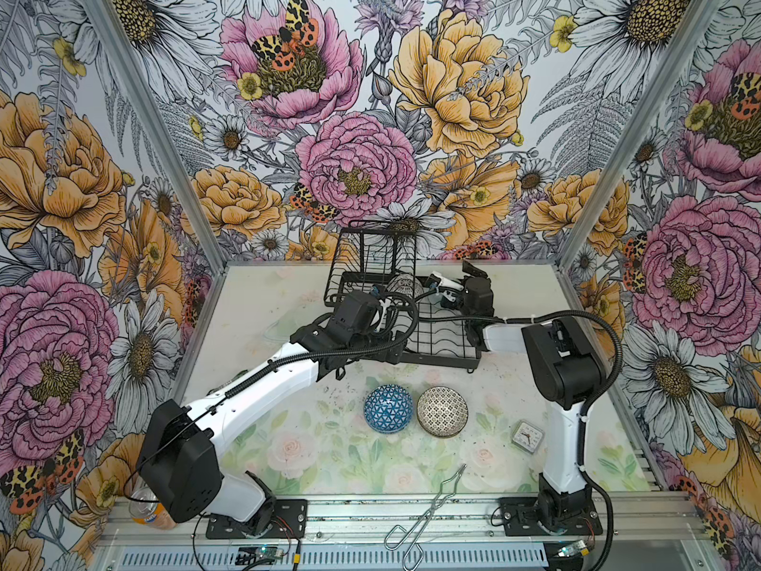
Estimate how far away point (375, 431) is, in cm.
81.7
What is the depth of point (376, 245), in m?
1.212
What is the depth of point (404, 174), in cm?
102.6
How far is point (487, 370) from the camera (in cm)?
98.6
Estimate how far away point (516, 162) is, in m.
1.002
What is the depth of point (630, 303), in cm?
96.0
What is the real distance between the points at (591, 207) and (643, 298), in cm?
32.0
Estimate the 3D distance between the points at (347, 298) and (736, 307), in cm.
73.1
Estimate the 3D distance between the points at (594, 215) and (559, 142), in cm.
27.8
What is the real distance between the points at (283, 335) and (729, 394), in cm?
102.4
